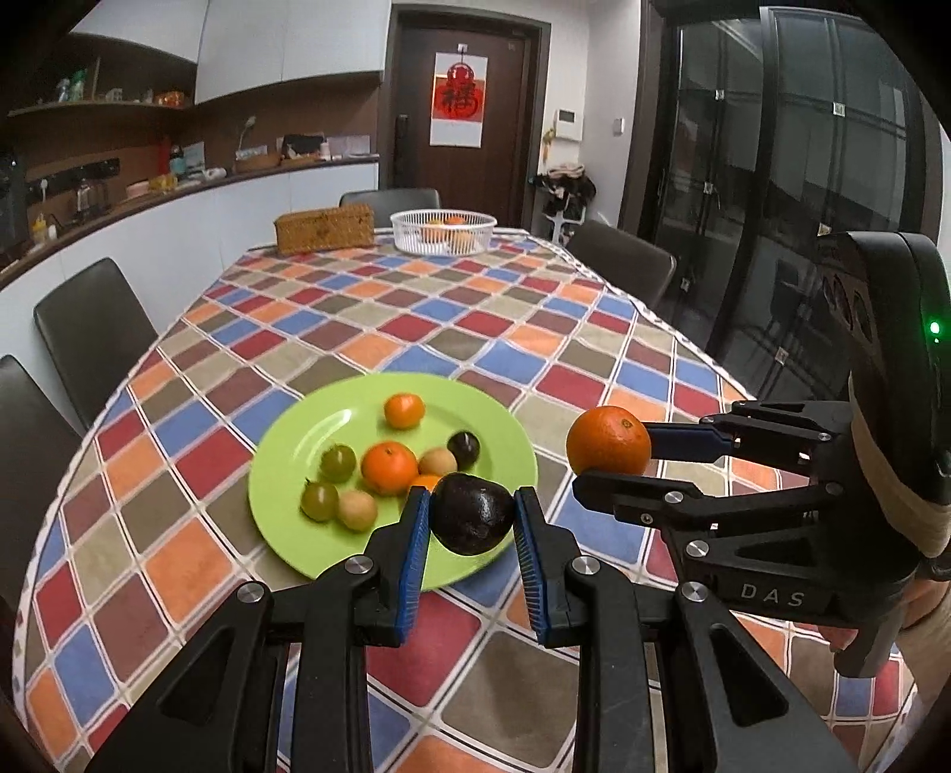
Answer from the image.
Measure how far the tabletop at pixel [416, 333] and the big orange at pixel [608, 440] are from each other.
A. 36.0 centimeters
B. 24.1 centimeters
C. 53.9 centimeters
A
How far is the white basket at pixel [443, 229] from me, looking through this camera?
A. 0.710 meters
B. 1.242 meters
A
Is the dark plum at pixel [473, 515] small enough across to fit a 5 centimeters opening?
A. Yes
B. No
A
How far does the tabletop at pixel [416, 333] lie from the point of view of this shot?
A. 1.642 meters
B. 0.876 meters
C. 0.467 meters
C
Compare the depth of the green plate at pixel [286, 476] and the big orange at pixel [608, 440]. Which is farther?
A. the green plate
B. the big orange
A
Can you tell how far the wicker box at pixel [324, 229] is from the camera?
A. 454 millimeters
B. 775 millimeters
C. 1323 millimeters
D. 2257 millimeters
B
